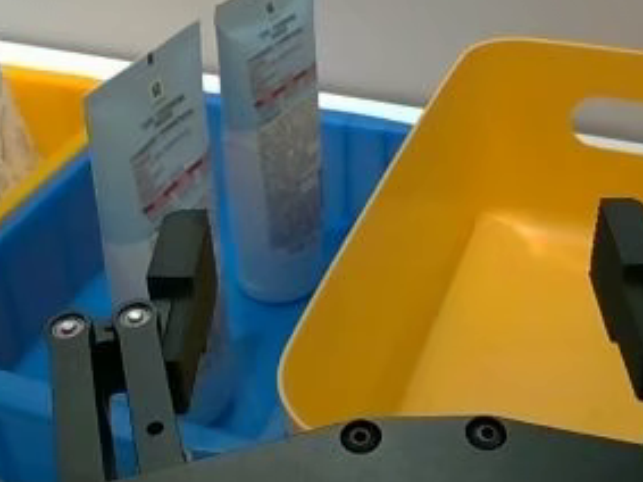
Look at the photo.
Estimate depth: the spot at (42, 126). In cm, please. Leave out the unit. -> 57.4
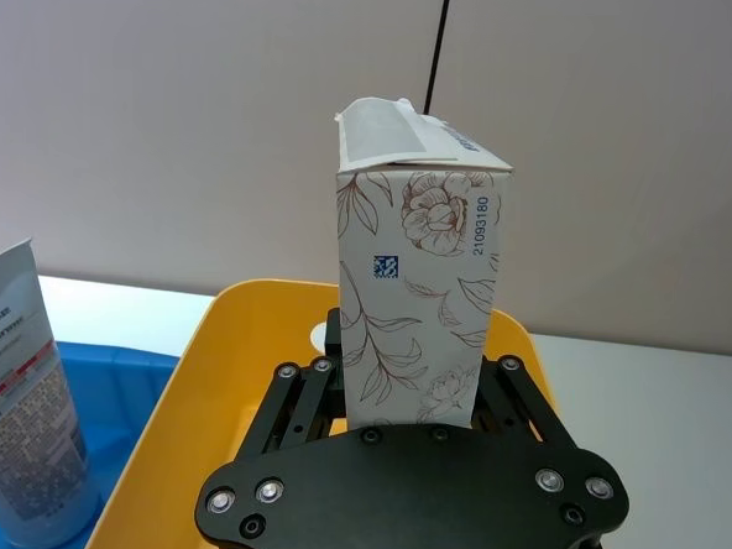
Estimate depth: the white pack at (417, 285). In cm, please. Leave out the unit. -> 10.6
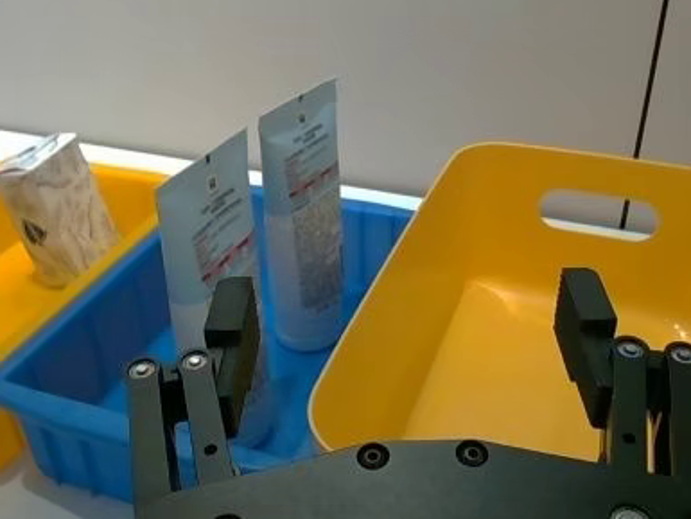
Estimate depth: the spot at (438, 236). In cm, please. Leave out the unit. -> 46.1
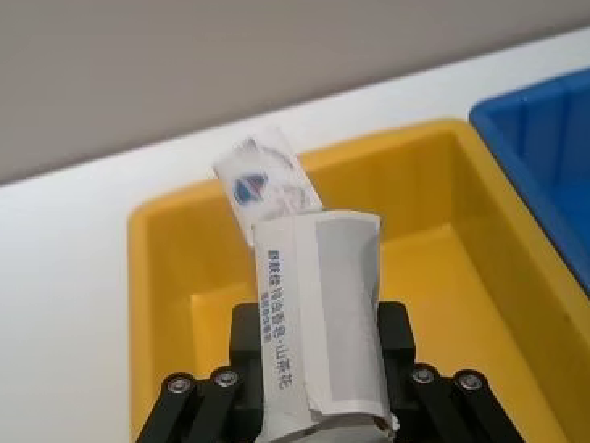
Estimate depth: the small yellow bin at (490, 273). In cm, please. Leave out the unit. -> 31.9
